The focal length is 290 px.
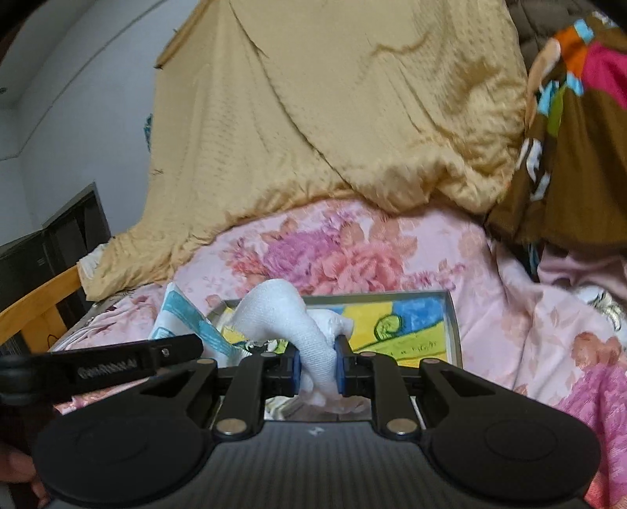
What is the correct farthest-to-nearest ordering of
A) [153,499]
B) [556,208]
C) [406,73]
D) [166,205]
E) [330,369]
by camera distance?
[166,205] > [406,73] > [556,208] > [330,369] > [153,499]

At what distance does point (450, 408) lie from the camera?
0.192ft

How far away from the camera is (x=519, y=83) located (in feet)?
1.020

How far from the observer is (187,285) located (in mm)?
527

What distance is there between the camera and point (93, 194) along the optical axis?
1212mm

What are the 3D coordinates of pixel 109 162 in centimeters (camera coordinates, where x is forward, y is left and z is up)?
(110.9, 104.4, 55.9)

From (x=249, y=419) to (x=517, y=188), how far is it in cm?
39.3

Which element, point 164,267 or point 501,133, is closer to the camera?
point 501,133

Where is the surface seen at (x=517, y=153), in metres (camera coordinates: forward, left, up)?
(0.353, -0.319, 0.191)

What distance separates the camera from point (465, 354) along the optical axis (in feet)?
0.929

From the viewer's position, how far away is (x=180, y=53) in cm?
80.8

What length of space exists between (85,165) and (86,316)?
118.5cm

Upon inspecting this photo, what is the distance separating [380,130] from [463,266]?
0.361 meters

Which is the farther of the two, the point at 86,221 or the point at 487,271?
the point at 86,221

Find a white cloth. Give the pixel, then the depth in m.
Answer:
(290, 321), 0.125 m

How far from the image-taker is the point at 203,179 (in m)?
0.654

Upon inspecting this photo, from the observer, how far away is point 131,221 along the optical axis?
1.207 m

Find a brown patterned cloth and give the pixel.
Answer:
[568,165]

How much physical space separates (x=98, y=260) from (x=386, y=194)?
69.4cm
